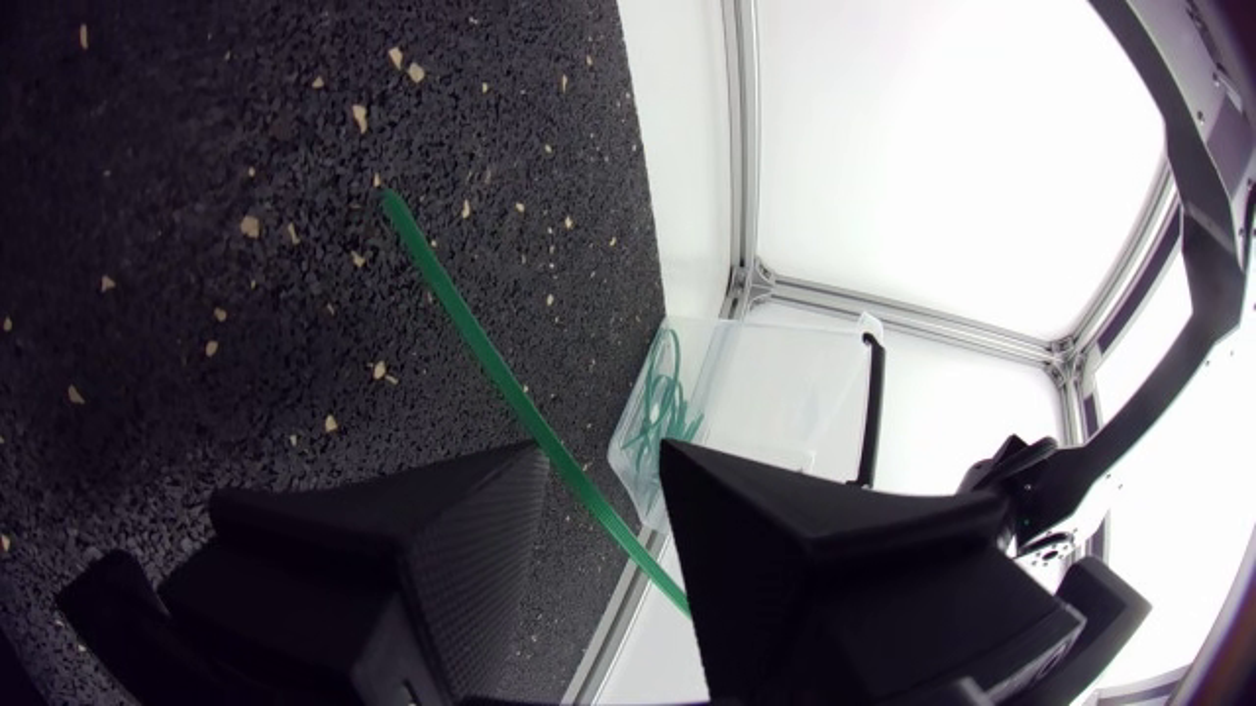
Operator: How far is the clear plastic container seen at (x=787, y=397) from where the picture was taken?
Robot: 29.2 cm
